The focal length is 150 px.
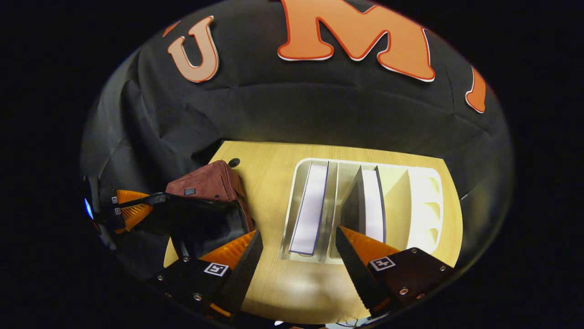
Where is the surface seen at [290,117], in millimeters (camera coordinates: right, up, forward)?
(-7, 183, 443)

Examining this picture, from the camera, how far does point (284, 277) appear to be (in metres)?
0.287

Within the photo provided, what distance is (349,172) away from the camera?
0.313 m

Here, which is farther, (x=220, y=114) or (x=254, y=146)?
(x=254, y=146)

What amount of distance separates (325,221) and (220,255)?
33.8 cm

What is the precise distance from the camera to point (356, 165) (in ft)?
0.946

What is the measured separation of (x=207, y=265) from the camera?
0.206 feet

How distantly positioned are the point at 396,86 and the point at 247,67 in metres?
0.373

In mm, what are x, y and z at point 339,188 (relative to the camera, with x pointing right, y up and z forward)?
(122, -60, 371)

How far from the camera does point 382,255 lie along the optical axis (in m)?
0.073

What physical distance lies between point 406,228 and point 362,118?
34.5cm

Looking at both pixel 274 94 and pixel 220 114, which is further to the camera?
pixel 220 114

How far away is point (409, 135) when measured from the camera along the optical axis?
1.196 feet

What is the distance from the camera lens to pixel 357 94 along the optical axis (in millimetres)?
298

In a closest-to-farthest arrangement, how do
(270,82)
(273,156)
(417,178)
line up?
(417,178) < (270,82) < (273,156)

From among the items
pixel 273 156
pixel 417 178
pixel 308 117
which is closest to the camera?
pixel 417 178

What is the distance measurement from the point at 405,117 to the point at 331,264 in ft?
1.645

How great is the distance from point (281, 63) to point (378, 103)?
0.881 feet

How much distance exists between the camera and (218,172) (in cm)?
39.5

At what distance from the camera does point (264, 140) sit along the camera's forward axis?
0.608 metres

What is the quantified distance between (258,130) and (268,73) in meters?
0.275

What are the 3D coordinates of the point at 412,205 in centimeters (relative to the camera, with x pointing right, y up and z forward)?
(24.1, -8.7, 21.4)

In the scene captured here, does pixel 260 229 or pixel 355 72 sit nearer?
pixel 355 72
